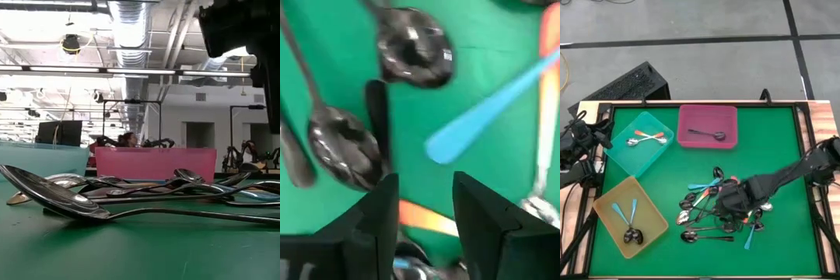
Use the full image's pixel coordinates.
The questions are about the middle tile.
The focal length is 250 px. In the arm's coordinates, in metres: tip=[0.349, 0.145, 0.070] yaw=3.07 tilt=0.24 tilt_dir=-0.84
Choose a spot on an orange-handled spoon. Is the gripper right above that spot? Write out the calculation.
Orange-handled spoon: at (421, 219)
Spot straight below the gripper: (431, 148)
Error right in the picture ≈ -0.006 m
Error up in the picture ≈ -0.057 m
Picture right, in the arm's axes = (cos(yaw), sin(yaw)) = (cos(3.07), sin(3.07)) = (-0.997, 0.072)
Picture up, in the arm's axes = (-sin(yaw), cos(yaw)) = (-0.072, -0.997)
Move = error right × picture right + error up × picture up = -0.006 × (-0.997, 0.072) + (-0.057) × (-0.072, -0.997) = (0.010, 0.056) m
Target = tip + move = (0.349, 0.145) + (0.010, 0.056) = (0.359, 0.201) m
Distance to move = √(0.010² + 0.056²) = 0.057 m
Lined up (within 0.02 m)? 0.057 ≥ 0.02, so no
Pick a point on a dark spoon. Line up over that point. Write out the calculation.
Dark spoon: at (344, 148)
Spot straight below the gripper: (431, 148)
Error right in the picture ≈ -0.058 m
Error up in the picture ≈ 0.002 m
Picture right, in the arm's axes = (cos(yaw), sin(yaw)) = (cos(3.07), sin(3.07)) = (-0.997, 0.072)
Picture up, in the arm's axes = (-sin(yaw), cos(yaw)) = (-0.072, -0.997)
Move = error right × picture right + error up × picture up = -0.058 × (-0.997, 0.072) + 0.002 × (-0.072, -0.997) = (0.058, -0.006) m
Target = tip + move = (0.349, 0.145) + (0.058, -0.006) = (0.407, 0.139) m
Distance to move = √(0.058² + (-0.006)²) = 0.058 m
Lined up already (within 0.02 m)? 0.058 ≥ 0.02, so no
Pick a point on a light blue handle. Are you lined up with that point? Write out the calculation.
Light blue handle: at (501, 98)
Spot straight below the gripper: (431, 148)
Error right in the picture ≈ 0.045 m
Error up in the picture ≈ 0.035 m
Picture right, in the arm's axes = (cos(yaw), sin(yaw)) = (cos(3.07), sin(3.07)) = (-0.997, 0.072)
Picture up, in the arm's axes = (-sin(yaw), cos(yaw)) = (-0.072, -0.997)
Move = error right × picture right + error up × picture up = 0.045 × (-0.997, 0.072) + 0.035 × (-0.072, -0.997) = (-0.047, -0.032) m
Target = tip + move = (0.349, 0.145) + (-0.047, -0.032) = (0.302, 0.113) m
Distance to move = √((-0.047)² + (-0.032)²) = 0.057 m
Lined up (within 0.02 m)? 0.057 ≥ 0.02, so no
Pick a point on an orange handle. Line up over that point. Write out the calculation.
Orange handle: at (552, 47)
Spot straight below the gripper: (431, 148)
Error right in the picture ≈ 0.071 m
Error up in the picture ≈ 0.065 m
Picture right, in the arm's axes = (cos(yaw), sin(yaw)) = (cos(3.07), sin(3.07)) = (-0.997, 0.072)
Picture up, in the arm's axes = (-sin(yaw), cos(yaw)) = (-0.072, -0.997)
Move = error right × picture right + error up × picture up = 0.071 × (-0.997, 0.072) + 0.065 × (-0.072, -0.997) = (-0.075, -0.060) m
Target = tip + move = (0.349, 0.145) + (-0.075, -0.060) = (0.274, 0.085) m
Distance to move = √((-0.075)² + (-0.060)²) = 0.096 m
Lined up already (within 0.02 m)? 0.096 ≥ 0.02, so no
